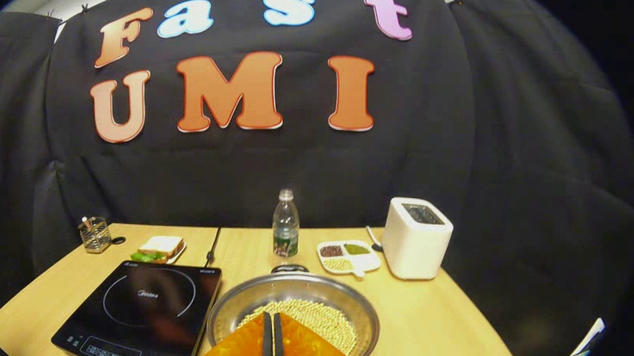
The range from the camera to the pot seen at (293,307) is 38.8 centimetres.
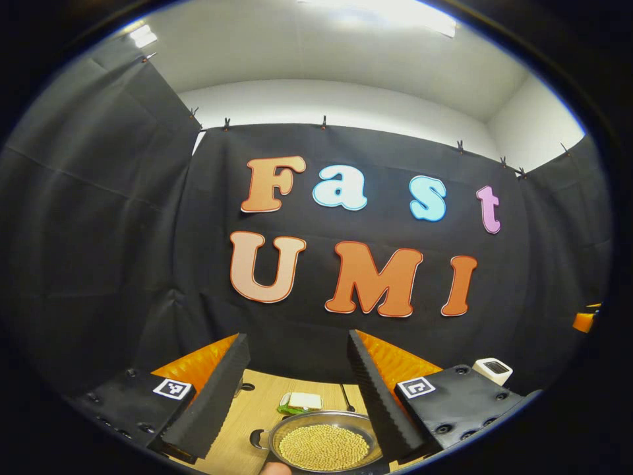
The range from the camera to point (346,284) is 76.4 centimetres.
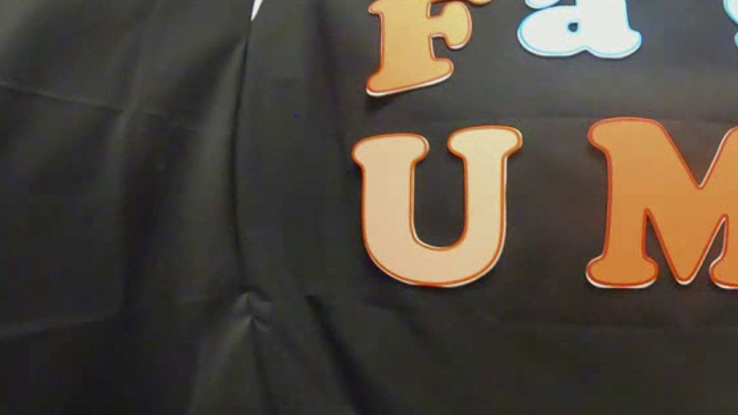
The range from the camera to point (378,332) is 76.8 centimetres.
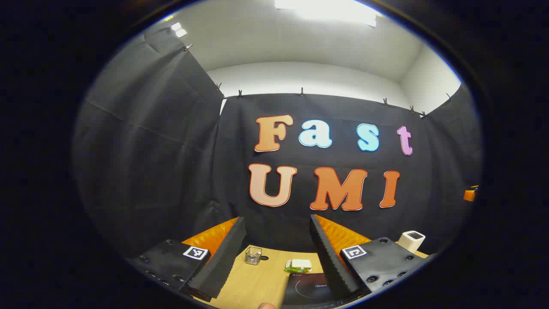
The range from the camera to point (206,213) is 76.1 centimetres.
